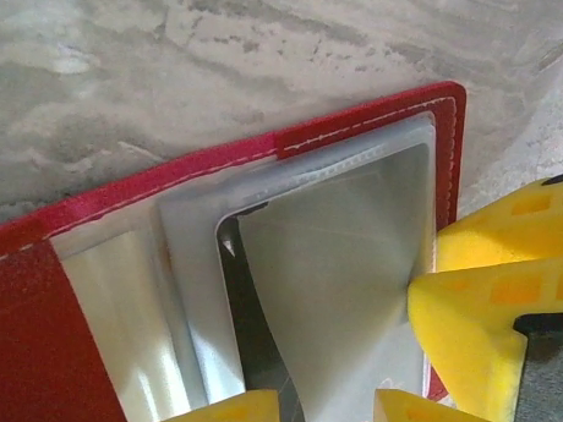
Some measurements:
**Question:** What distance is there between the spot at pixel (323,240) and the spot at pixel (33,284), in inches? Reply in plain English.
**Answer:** The actual distance between the spot at pixel (323,240) and the spot at pixel (33,284) is close to 2.0 in.

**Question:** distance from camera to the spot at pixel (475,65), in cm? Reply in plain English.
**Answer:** The depth of the spot at pixel (475,65) is 12.7 cm.

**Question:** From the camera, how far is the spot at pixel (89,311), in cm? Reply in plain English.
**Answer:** The distance from the camera to the spot at pixel (89,311) is 7.7 cm.

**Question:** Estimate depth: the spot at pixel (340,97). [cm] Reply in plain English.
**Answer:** Looking through the camera, the spot at pixel (340,97) is about 10.2 cm away.

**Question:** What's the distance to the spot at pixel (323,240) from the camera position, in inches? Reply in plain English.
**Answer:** The spot at pixel (323,240) appears at a camera distance of 3.8 in.

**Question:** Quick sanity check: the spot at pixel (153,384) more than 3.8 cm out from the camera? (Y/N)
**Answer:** Y.

